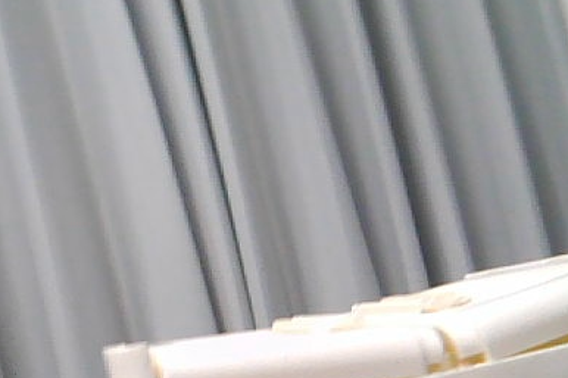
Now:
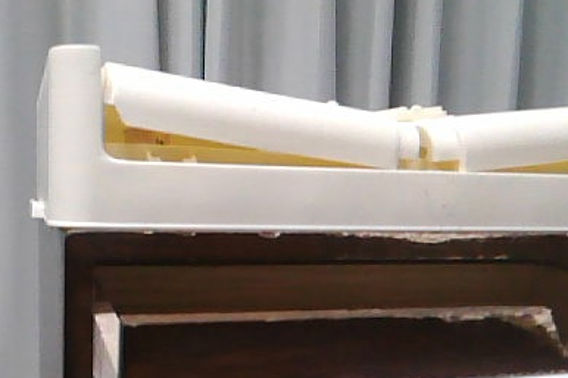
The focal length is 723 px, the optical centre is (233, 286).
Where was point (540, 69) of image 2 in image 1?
[558, 173]
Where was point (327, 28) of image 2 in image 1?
[344, 193]
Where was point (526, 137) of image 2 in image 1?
[540, 315]
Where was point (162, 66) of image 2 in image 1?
[203, 264]
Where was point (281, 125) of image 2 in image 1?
[315, 364]
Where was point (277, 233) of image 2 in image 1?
out of view
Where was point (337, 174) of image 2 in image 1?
out of view
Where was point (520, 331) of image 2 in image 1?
out of view
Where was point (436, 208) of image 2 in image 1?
out of view
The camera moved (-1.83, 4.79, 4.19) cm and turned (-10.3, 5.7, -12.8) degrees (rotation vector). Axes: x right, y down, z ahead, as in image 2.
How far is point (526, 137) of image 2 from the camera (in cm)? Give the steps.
Match in image 1: (540, 315)
Lens distortion: small
Corrected for the turn = (540, 315) rotated by (10.3, -5.7, 12.8) degrees = (460, 244)
Shift in y = 244 - 137 = 107 px
Pixels from centre = 244 - 286 = -42 px
Depth = (focal length × move down - pixels from centre × move ahead) / shift = (723 × 4.79 - (-42) × 4.19) / 107 = (3463.17 - (-175.98)) / 107 = 3639.15 / 107 = 34.0 cm
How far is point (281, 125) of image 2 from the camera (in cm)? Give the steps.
Match in image 1: (315, 364)
Lens distortion: small
Corrected for the turn = (315, 364) rotated by (10.3, -5.7, 12.8) degrees = (238, 243)
Shift in y = 243 - 125 = 118 px
Pixels from centre = 243 - 286 = -43 px
Depth = (focal length × move down - pixels from centre × move ahead) / shift = (723 × 4.79 - (-43) × 4.19) / 118 = (3463.17 - (-180.17)) / 118 = 3643.34 / 118 = 30.9 cm
